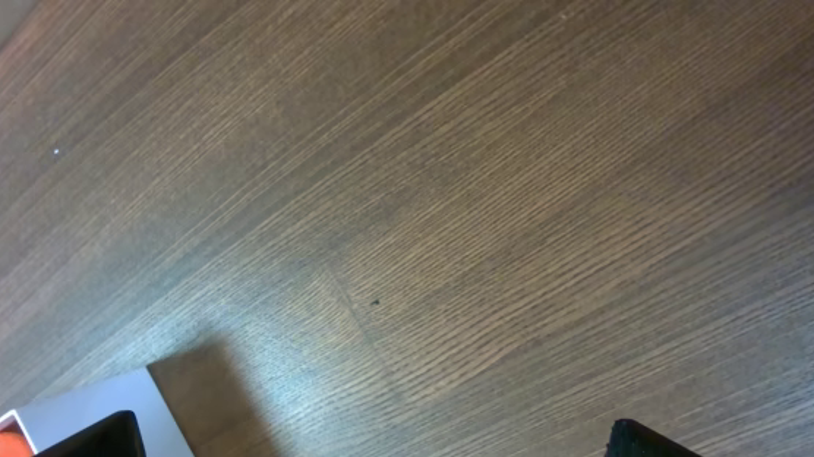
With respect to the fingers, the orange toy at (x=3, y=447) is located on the left.
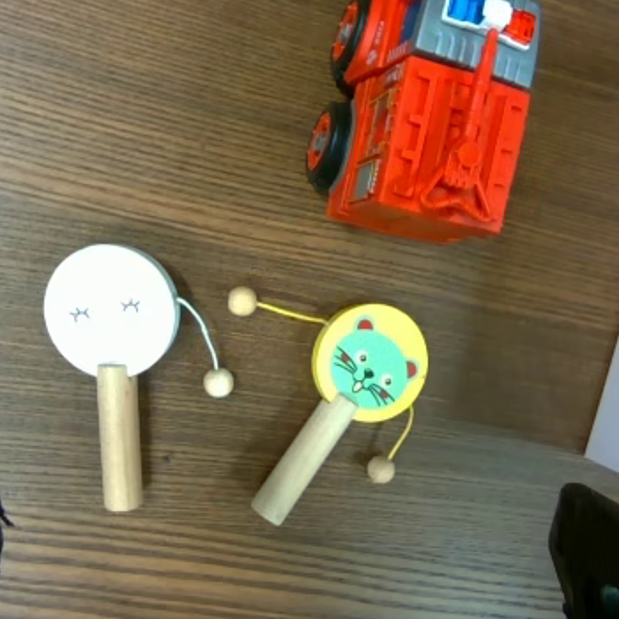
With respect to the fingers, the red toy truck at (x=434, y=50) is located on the right.
